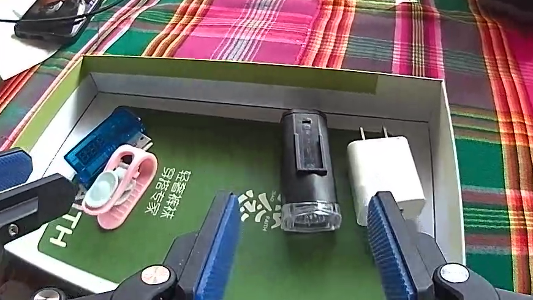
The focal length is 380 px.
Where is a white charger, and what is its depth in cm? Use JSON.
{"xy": [382, 165], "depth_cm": 17.8}
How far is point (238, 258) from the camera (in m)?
0.168
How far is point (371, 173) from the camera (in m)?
0.175
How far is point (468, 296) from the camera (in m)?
0.068
